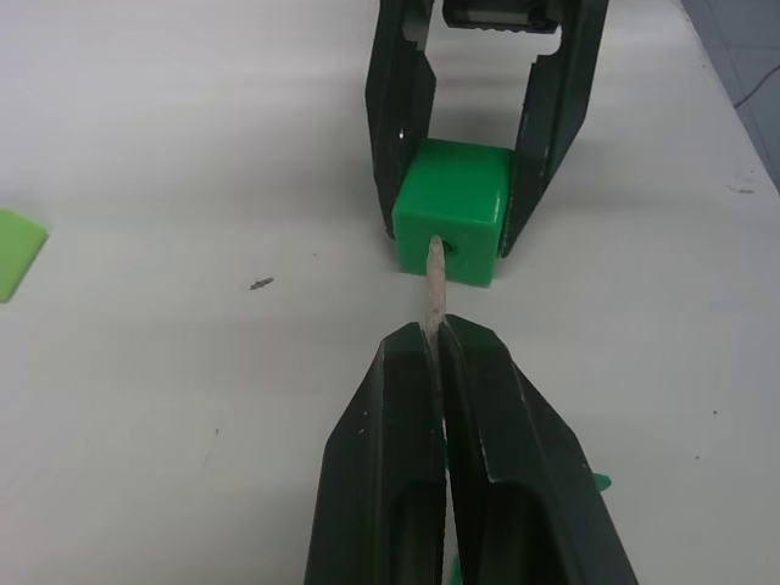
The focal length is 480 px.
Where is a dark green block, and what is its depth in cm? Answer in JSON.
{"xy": [450, 227], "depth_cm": 12.4}
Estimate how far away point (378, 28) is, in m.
0.130
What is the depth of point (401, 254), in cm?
13.8
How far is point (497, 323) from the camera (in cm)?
13.3
